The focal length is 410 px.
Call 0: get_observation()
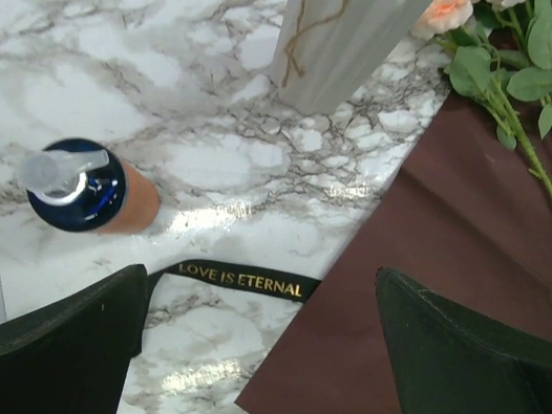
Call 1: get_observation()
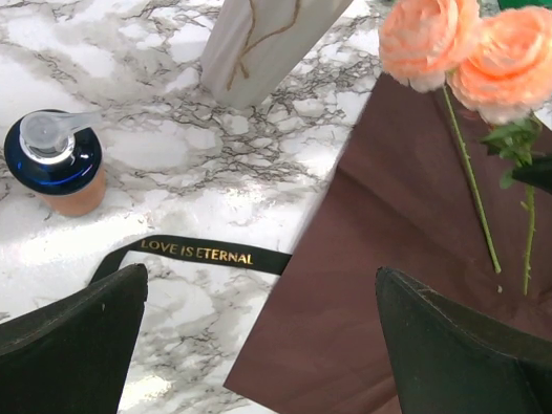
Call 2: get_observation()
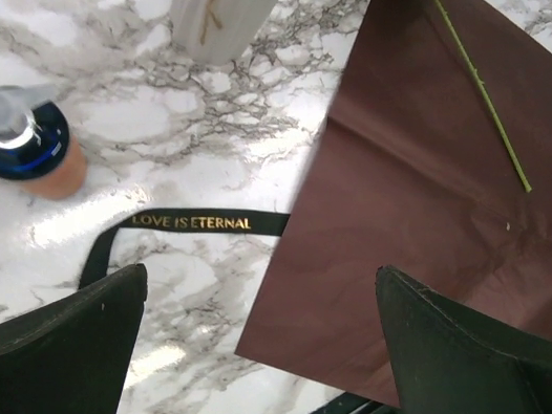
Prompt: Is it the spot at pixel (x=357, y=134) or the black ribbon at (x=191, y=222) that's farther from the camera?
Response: spot at pixel (x=357, y=134)

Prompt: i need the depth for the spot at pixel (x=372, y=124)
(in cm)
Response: 48.0

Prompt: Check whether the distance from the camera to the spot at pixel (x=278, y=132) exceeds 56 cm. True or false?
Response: false

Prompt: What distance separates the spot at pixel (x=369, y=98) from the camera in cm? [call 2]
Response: 48.2

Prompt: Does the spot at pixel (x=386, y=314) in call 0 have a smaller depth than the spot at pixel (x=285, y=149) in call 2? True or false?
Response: true

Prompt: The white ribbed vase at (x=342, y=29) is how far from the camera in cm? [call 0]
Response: 23.7

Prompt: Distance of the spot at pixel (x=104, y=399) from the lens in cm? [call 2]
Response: 11.2

